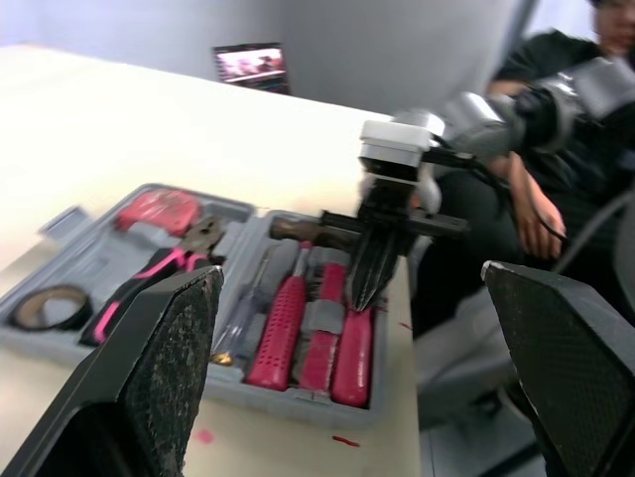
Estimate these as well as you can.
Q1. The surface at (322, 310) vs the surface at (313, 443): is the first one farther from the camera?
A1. Yes

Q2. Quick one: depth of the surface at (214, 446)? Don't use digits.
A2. Twenty-one centimetres

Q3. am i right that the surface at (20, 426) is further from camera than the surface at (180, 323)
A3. Yes

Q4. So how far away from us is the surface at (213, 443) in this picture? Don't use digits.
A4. Twenty-one centimetres

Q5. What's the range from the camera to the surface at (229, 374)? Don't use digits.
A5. Twenty-two centimetres

